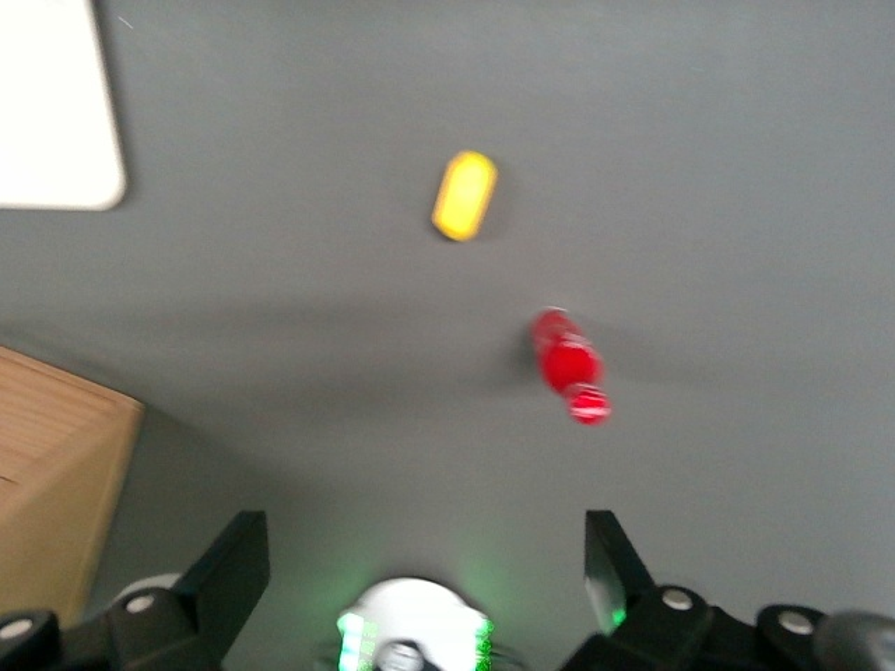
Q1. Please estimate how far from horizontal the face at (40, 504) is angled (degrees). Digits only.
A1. 88

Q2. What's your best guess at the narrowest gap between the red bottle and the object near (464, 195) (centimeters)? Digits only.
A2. 11.1

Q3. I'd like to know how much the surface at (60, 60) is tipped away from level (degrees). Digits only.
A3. 1

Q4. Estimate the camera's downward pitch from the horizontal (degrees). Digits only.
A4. 70

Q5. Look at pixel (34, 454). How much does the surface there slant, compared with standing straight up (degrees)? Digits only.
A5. 2

